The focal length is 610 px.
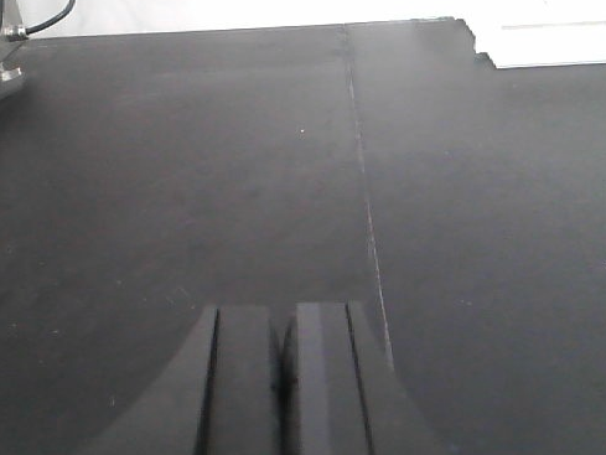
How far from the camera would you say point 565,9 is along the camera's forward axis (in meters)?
0.591

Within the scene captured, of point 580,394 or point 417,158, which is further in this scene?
point 417,158

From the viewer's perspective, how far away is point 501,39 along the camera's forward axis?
2.020ft

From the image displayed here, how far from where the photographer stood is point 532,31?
60.8 centimetres

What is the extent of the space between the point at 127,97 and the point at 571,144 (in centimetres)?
42.8

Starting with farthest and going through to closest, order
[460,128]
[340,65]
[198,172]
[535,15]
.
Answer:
1. [340,65]
2. [535,15]
3. [460,128]
4. [198,172]

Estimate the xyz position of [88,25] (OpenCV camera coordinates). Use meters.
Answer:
(-0.294, -0.278, 0.821)

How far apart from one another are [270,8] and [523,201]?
50.7 cm

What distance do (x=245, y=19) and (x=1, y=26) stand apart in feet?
1.000

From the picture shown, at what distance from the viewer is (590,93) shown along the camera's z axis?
574 millimetres

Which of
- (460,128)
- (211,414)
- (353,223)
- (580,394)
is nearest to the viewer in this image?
(211,414)

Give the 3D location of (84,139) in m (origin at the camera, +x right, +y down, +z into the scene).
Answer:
(-0.200, -0.081, 0.553)

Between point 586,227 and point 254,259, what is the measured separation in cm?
21.3

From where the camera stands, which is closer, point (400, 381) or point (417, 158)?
point (400, 381)

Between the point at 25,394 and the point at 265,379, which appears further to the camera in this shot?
the point at 25,394

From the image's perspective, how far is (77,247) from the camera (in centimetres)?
41.0

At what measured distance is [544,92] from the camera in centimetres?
58.2

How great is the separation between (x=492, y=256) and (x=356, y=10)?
52.8 cm

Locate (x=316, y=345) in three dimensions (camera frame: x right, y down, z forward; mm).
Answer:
(2, 19, 99)

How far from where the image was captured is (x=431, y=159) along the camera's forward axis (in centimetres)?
48.6

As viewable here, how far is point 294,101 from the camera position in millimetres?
600

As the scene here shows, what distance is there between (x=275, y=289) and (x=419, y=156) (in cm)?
19.1

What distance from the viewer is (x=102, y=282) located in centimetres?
37.7
